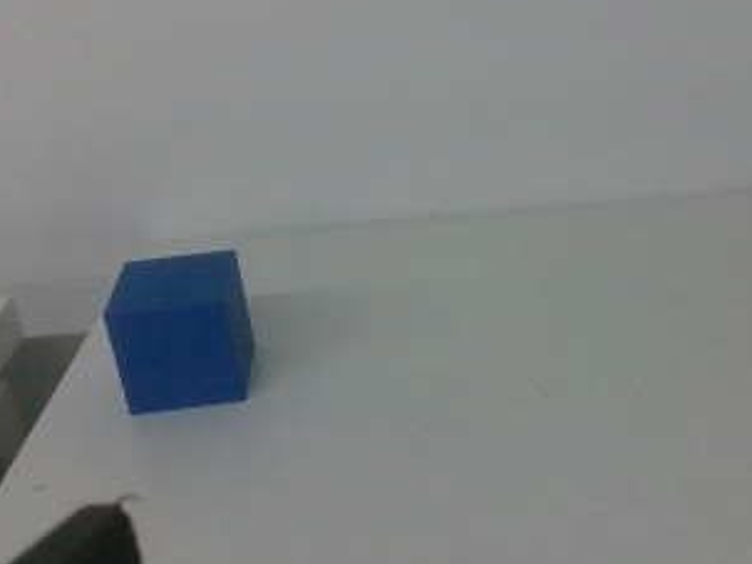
the blue cube est. width (mm):
58
depth reading for the blue cube (mm):
464
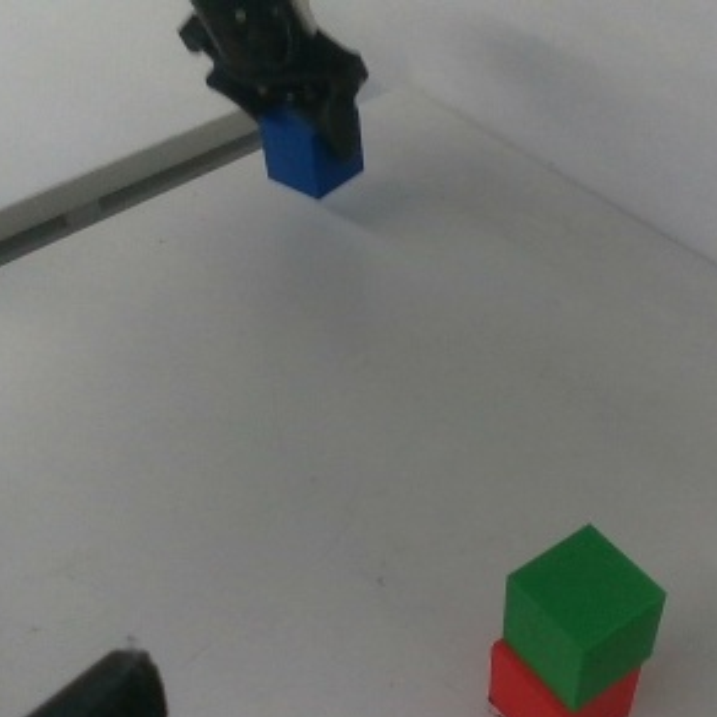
the green cube est. width (mm):
65
depth reading for the green cube (mm):
468
